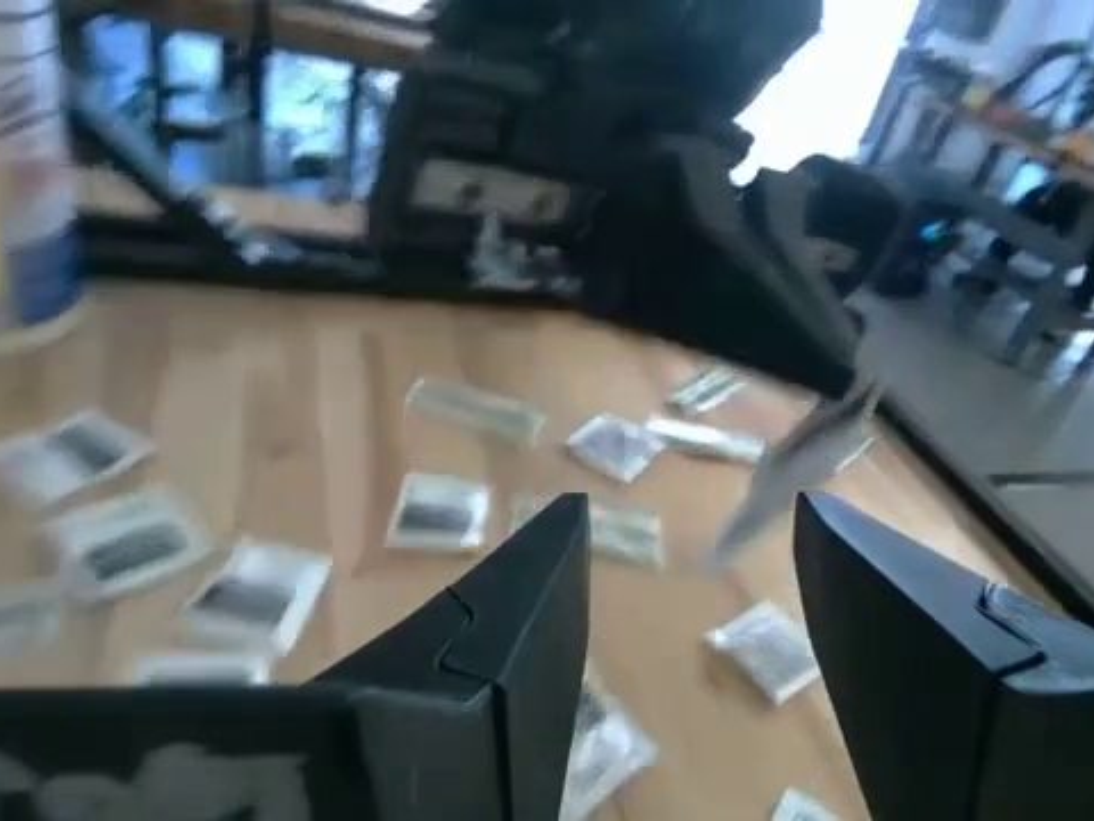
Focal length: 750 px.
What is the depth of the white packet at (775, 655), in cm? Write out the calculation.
True size: about 4.9 cm
Edges: (735, 618), (807, 684)
Size in the image = sqrt((807 - 735)^2 + (684 - 618)^2) = 98 px
Distance from the camera = focal length * true size / size in the image = 750 * 4.9 / 98 = 37.5 cm
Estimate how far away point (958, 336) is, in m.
3.414
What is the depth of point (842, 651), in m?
0.090
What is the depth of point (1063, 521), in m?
2.331
